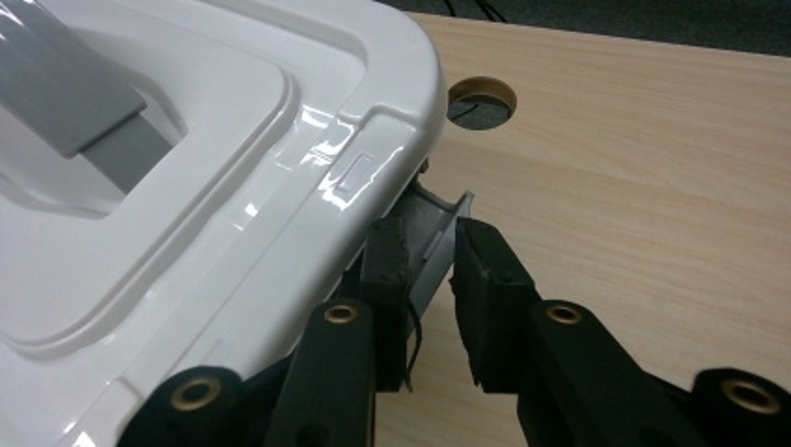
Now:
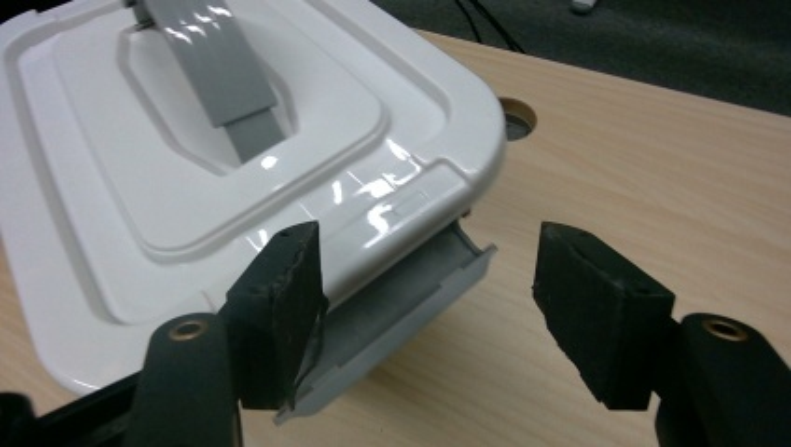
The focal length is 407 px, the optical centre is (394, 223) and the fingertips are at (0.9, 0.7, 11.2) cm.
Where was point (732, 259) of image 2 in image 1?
[765, 246]
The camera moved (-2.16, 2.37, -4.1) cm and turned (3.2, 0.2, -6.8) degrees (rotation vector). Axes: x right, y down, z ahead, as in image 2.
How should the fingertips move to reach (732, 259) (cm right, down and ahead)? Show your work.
In image 1: (765, 246)
Lens distortion: small
With the camera's turn undone = (765, 246) rotated by (-3.2, -0.2, 6.8) degrees = (759, 313)
Parallax in y = 313 − 259 = 54 px
Pixels from centre = 313 − 223 = 90 px
Depth = (focal length × move down − pixels from centre × move ahead) ÷ parallax = (407 × 2.37 − 90 × (-4.1)) ÷ 54 = (964.59 − (-369)) ÷ 54 = 1333.59 ÷ 54 = 24.7 cm
Right of the camera ≈ 20.7 cm
Down from the camera ≈ 2.2 cm
From the fingertips = (right, down, depth) − fingertips = (20.7, 2.2, 24.7) − (0.9, 0.7, 11.2) = (19.8, 1.5, 13.5) cm
Would closing now pinch that exact spot? no
